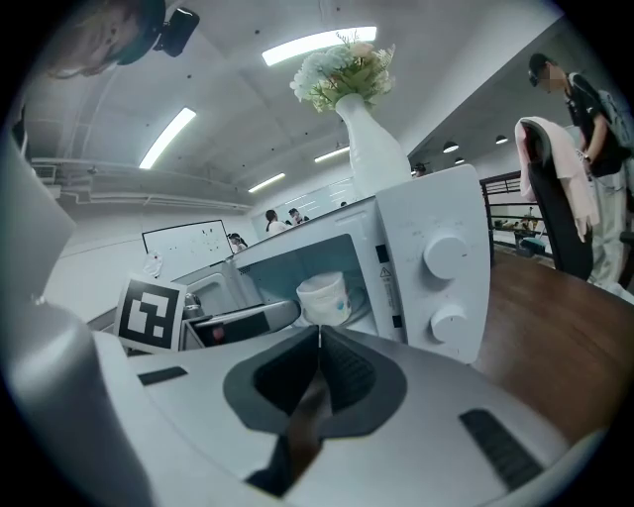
Prompt: What is the true 3D distance from the point at 285,167 to the point at 419,340 in feet?
Response: 19.8 ft

Prompt: Between the point at 408,178 and the point at 419,340, what's closest to the camera?
Response: the point at 419,340

Prompt: How far away does the point at 328,151 sit from the point where this was shot in feet?
Response: 15.1 ft

Prompt: Estimate how far from the lens the point at 261,214 is. Measure in feet.
Response: 17.6 ft

Prompt: Need the farther of the point at 400,284 and the point at 285,167 from the camera.
Response: the point at 285,167

Prompt: Could you estimate how far the point at 255,234 is from the camera in feet?
Response: 17.8 ft

Prompt: Determine the distance from the point at 255,234 to the point at 328,151. Measure in feet.
Response: 13.3 ft

Prompt: Please determine how far apart the point at 400,284 and the point at 261,214 are. Measure in feet.
Response: 19.5 ft

